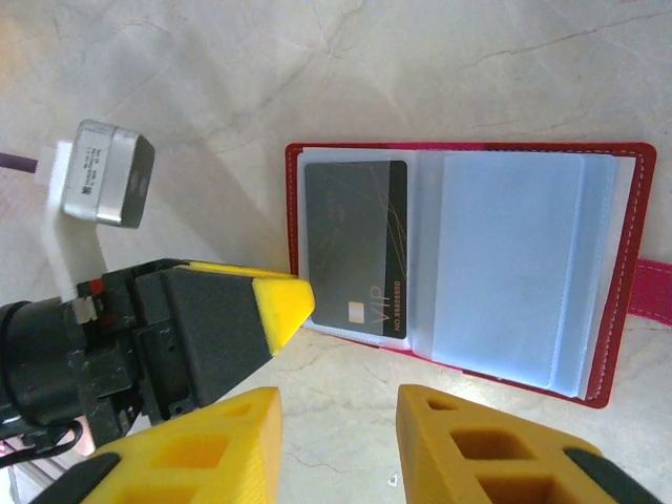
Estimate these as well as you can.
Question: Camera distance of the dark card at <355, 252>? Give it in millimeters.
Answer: Looks like 202mm.

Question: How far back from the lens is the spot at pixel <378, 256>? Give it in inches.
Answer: It's about 7.7in away.

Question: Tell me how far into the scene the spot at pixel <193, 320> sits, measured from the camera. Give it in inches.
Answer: About 6.5in.

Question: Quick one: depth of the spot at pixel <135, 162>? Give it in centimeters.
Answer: Its depth is about 17.8cm.

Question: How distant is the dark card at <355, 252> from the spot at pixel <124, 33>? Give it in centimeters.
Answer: I'd say 22.6cm.

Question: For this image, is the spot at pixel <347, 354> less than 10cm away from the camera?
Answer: No.

